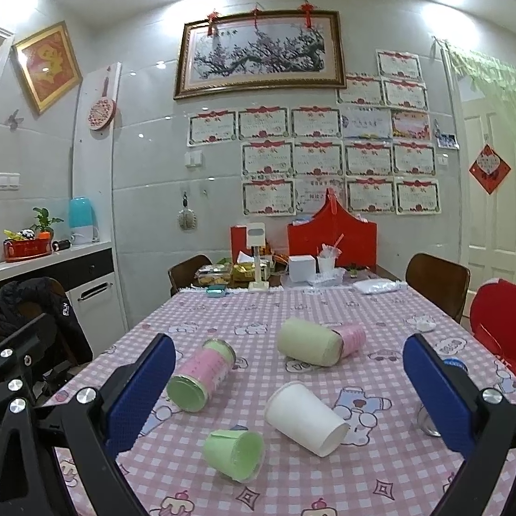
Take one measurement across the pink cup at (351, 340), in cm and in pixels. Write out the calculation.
Actual span ~ 5.4 cm
Edge pixels: (347, 324), (355, 352)
Span in the image = sqrt((355 - 347)**2 + (352 - 324)**2) = 29 px
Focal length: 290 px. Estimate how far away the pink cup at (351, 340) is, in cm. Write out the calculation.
Depth = focal length * actual span / span in the image = 290 * 5.4 / 29 = 54.0 cm
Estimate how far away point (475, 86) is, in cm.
125.2
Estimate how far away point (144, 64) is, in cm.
131.5
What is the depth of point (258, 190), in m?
1.44
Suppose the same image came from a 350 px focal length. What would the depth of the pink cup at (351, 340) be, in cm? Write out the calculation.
Depth = focal length * actual span / span in the image = 350 * 5.4 / 29 = 65.2 cm
